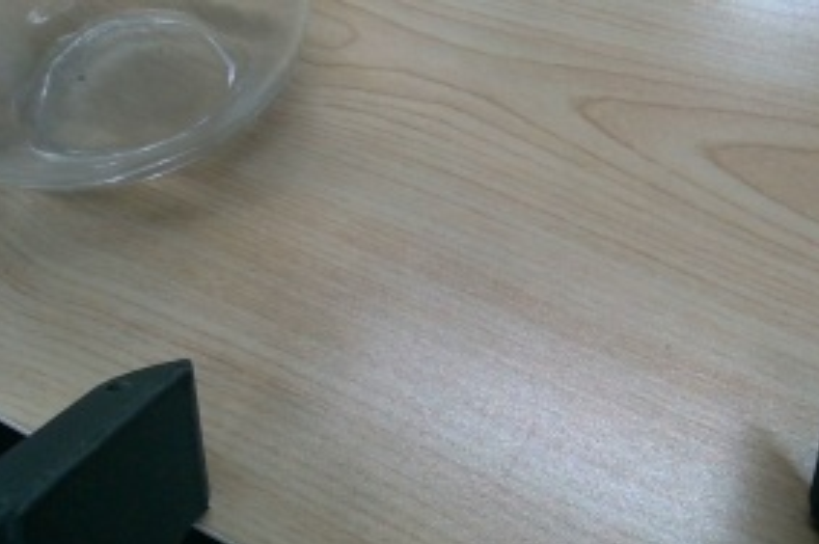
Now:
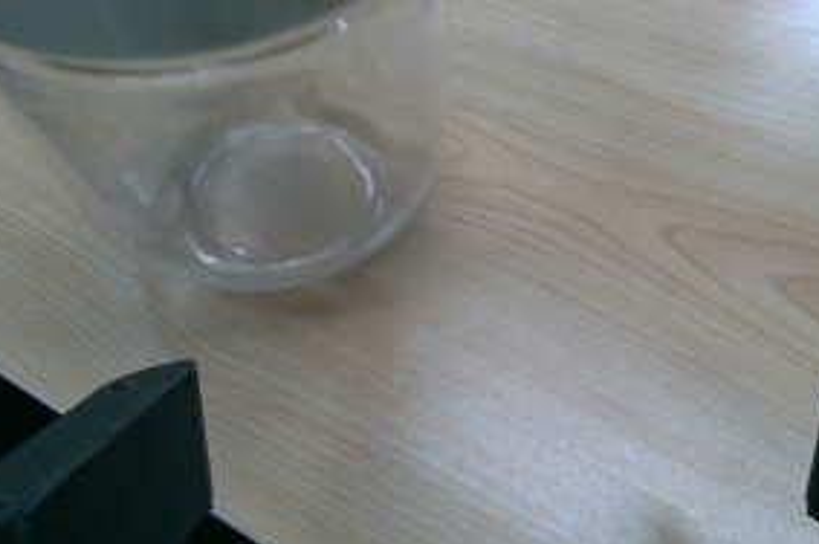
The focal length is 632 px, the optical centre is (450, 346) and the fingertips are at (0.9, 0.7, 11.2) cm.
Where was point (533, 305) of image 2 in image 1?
[427, 192]
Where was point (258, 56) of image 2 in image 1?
out of view
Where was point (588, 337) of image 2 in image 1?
[492, 222]
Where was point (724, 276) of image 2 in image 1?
[646, 148]
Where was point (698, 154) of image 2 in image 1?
[614, 22]
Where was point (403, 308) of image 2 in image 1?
[276, 205]
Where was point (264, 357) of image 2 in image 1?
[115, 269]
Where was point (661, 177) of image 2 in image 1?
[573, 49]
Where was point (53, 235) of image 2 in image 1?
out of view
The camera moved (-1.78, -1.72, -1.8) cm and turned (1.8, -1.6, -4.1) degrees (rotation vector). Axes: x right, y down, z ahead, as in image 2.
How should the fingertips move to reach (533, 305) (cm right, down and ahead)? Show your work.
In image 1: (427, 192)
Lens distortion: small
Corrected for the turn = (427, 192) rotated by (-1.8, 1.6, 4.1) degrees = (455, 212)
Disparity in y = 212 - 305 = -93 px
Pixels from centre = 212 - 346 = -134 px
Depth = (focal length × move down - pixels from centre × move ahead) / disparity = (632 × (-1.72) - (-134) × (-1.8)) / (-93) = (-1087.04 - 241.2) / (-93) = -1328.24 / (-93) = 14.3 cm
Right of the camera = (x - centre x) × depth / focal length = (533 - 450) × 14.3 / 632 = 1.9 cm
Down from the camera = (y - centre y) × depth / focal length = (305 - 346) × 14.3 / 632 = -0.9 cm
From the fingertips = (right, down, depth) - fingertips = (1.9, -0.9, 14.3) - (0.9, 0.7, 11.2) = (1.0, -1.6, 3.1) cm
Would the fingertips close on that exact spot? no
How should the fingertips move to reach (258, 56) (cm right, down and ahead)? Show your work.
In image 1: out of view, so can't triangulate
Depth ≈ 14.0 cm
Right of the camera = (x - centre x) × depth / focal length = (258 - 450) × 14.0 / 632 = -4.3 cm
Down from the camera = (y - centre y) × depth / focal length = (56 - 346) × 14.0 / 632 = -6.4 cm
From the fingertips = (right, down, depth) - fingertips = (-4.3, -6.4, 14.0) - (0.9, 0.7, 11.2) = (-5.2, -7.1, 2.8) cm
Would the fingertips close on that exact spot? no
